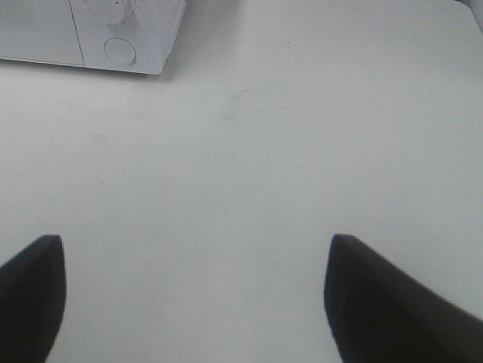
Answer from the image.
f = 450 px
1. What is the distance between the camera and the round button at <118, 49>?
510 millimeters
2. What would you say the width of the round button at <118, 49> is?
36 millimeters
